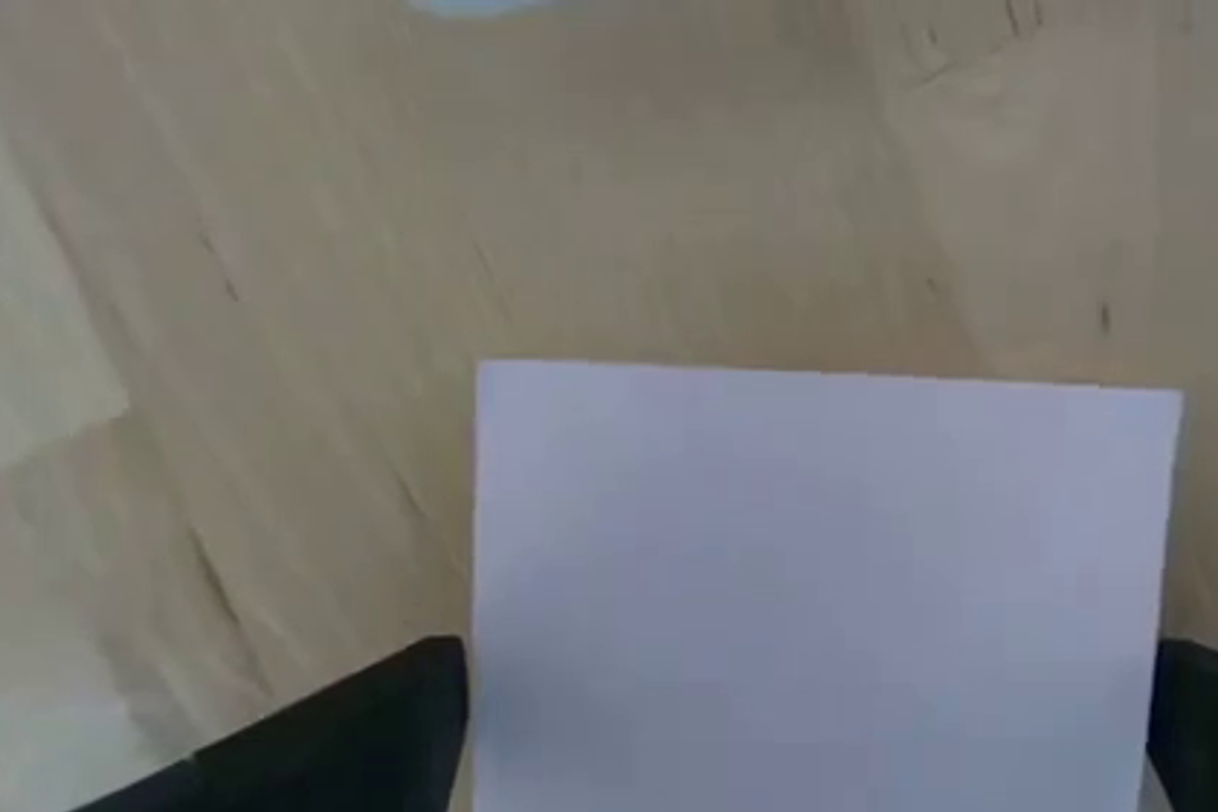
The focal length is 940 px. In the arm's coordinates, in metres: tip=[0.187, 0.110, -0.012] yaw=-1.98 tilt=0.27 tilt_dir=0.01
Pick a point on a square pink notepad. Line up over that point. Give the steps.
Square pink notepad: pixel (822, 691)
Spot straight below the gripper: (814, 686)
Offset right in the picture ≈ 0.001 m
Offset up in the picture ≈ 0.000 m
Picture right, in the arm's axes = (cos(yaw), sin(yaw)) = (cos(-1.98), sin(-1.98)) = (-0.398, -0.917)
Picture up, in the arm's axes = (-sin(yaw), cos(yaw)) = (0.917, -0.398)
Move = offset right * picture right + offset up * picture up = 0.001 * (-0.398, -0.917) + 0.000 * (0.917, -0.398) = (0.000, -0.001) m
Goal = tip + move = (0.187, 0.110) + (0.000, -0.001) = (0.187, 0.109) m
Distance to move = sqrt(0.000^2 + (-0.001)^2) = 0.001 m
Already lined up (within 0.02 m)? 0.001 < 0.02, so yes
